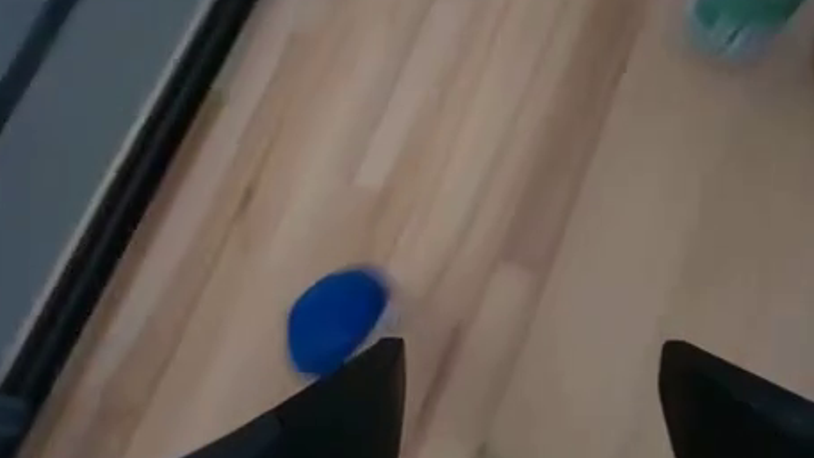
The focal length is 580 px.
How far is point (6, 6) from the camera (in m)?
1.358
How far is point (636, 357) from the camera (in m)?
0.341
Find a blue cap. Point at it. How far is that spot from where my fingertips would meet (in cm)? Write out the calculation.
Where the fingertips would meet: pixel (543, 372), depth ~ 11.0 cm
Blue cap: pixel (337, 309), depth ~ 30.4 cm
Ahead = object depth - fingertip depth = 30.4 - 11.0 = 19.4 cm
Right of the fingertips ~ -9.1 cm
Down from the fingertips ~ 0.1 cm
Straight-line distance = sqrt(ahead**2 + right**2 + down**2) = sqrt(19.4**2 + (-9.1)**2 + 0.1**2) = 21.4 cm
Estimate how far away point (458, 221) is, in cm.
40.5
